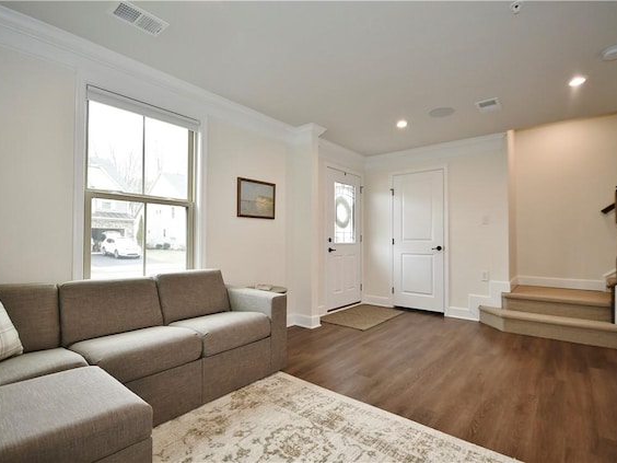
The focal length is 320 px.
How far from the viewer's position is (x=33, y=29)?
2178mm

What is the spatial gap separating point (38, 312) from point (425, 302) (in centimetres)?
448

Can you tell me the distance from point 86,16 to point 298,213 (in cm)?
270

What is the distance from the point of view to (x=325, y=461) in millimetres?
1591

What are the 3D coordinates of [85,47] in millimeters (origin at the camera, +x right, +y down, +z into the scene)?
(-1642, -1360, 2392)

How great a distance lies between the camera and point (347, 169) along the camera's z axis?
5.11 metres

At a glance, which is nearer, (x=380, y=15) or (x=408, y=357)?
(x=380, y=15)

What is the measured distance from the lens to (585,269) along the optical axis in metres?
4.26

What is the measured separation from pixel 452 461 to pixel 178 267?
104 inches

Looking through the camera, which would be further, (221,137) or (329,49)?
(221,137)

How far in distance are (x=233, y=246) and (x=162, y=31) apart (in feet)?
6.64

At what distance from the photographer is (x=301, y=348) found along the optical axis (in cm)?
322

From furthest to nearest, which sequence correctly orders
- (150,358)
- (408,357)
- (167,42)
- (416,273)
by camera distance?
1. (416,273)
2. (408,357)
3. (167,42)
4. (150,358)

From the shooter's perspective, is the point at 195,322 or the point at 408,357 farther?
the point at 408,357

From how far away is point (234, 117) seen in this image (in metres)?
3.51

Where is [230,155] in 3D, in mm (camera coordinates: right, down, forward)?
(-850, -827, 3486)

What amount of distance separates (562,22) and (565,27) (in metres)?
0.08

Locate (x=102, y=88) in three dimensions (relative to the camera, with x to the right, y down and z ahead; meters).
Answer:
(-1.62, -1.13, 2.55)

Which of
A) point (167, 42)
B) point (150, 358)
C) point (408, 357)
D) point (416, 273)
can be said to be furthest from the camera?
point (416, 273)

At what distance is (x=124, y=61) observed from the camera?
2586 mm

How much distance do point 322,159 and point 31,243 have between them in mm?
3393

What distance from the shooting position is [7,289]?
6.24 ft

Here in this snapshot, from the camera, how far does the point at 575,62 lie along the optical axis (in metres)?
2.45
